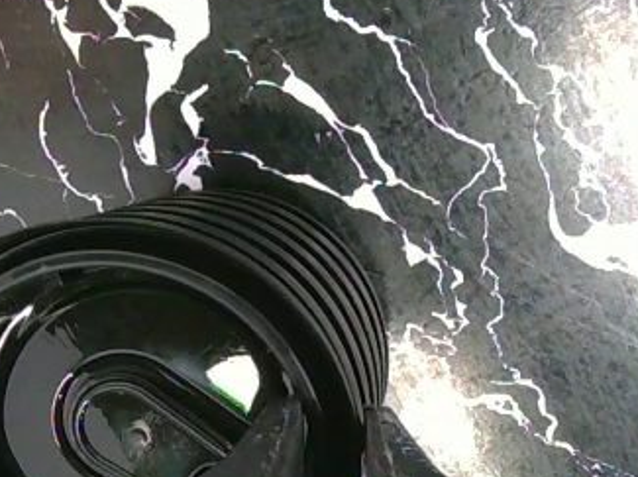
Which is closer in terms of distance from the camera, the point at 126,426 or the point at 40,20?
the point at 126,426

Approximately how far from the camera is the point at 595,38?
0.650 feet

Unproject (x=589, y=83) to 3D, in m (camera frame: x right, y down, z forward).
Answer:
(0.070, -0.040, 0.200)

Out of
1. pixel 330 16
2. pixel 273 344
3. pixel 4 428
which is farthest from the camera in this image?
pixel 330 16

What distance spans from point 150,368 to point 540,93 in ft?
0.400

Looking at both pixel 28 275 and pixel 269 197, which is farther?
pixel 269 197

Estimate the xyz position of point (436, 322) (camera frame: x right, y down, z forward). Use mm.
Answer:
(34, 24, 218)

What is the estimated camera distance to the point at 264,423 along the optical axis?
12.6 cm

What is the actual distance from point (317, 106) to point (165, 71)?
42 millimetres

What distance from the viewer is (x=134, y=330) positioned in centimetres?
15.4

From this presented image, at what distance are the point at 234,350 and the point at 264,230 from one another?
0.039 metres

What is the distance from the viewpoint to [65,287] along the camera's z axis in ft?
0.490

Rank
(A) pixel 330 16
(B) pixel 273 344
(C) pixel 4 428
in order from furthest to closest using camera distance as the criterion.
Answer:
(A) pixel 330 16
(C) pixel 4 428
(B) pixel 273 344

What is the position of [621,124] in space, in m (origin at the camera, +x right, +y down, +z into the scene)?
(0.079, -0.030, 0.201)

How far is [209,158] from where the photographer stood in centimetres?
21.7

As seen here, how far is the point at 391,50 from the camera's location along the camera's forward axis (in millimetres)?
205

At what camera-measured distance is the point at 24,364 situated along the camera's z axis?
156mm

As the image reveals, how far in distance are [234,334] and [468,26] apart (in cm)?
10.5

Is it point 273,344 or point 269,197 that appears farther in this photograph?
point 269,197

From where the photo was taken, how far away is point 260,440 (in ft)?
0.378

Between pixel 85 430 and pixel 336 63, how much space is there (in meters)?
0.113

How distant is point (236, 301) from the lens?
0.140 metres

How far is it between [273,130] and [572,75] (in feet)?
0.261
